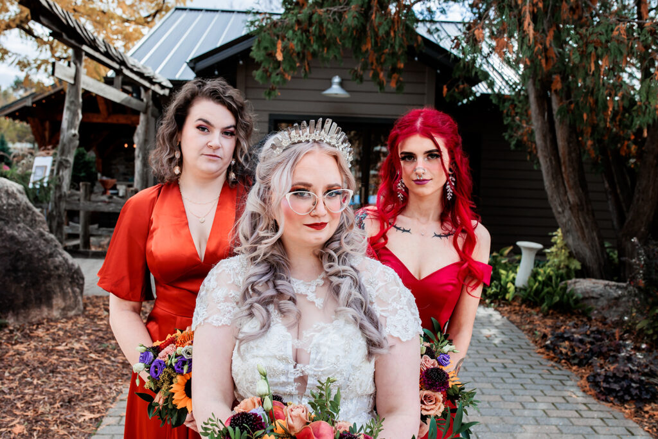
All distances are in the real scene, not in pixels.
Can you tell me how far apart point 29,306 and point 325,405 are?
539 cm

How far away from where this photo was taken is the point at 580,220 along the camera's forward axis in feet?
23.8

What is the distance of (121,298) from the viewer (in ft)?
7.28

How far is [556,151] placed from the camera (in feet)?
23.2

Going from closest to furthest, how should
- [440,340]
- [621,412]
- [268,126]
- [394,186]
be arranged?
[440,340], [394,186], [621,412], [268,126]

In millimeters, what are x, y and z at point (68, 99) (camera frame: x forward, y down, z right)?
(7688, -1856, -4047)

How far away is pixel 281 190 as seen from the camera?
1.68 meters

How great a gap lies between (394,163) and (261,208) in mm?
1021

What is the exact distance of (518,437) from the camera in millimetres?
3879

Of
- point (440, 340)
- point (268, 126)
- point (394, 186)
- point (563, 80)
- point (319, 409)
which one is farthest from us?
point (268, 126)

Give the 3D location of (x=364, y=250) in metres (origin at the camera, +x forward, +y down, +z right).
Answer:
(1.88, 0.12, 0.14)

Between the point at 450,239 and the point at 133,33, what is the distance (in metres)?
10.8

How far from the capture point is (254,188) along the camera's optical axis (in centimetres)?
184

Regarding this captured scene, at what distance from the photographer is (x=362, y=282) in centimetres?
179

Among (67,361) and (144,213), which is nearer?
(144,213)

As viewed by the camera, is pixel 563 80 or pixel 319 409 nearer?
pixel 319 409

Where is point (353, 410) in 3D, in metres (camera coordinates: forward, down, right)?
(1.69, 0.65, 0.08)

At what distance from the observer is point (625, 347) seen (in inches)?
205

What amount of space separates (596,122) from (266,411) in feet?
21.4

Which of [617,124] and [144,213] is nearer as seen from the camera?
[144,213]

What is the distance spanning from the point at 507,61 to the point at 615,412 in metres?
3.77

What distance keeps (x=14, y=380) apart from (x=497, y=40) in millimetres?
5363

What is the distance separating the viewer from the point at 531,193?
436 inches
